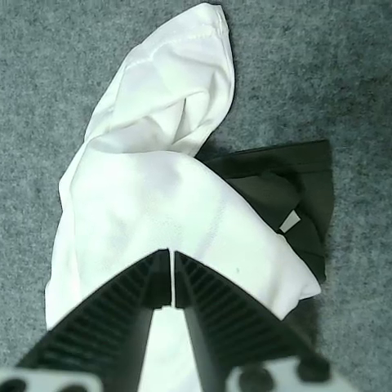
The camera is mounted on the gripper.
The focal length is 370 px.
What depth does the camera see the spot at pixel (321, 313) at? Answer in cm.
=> 24.6
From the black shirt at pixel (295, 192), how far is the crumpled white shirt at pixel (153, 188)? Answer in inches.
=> 3.4
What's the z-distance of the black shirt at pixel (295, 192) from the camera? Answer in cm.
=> 22.3
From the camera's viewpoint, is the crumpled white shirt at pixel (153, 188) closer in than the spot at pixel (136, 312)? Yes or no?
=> No
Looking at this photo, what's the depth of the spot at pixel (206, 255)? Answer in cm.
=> 19.9
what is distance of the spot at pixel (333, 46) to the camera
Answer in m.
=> 0.228
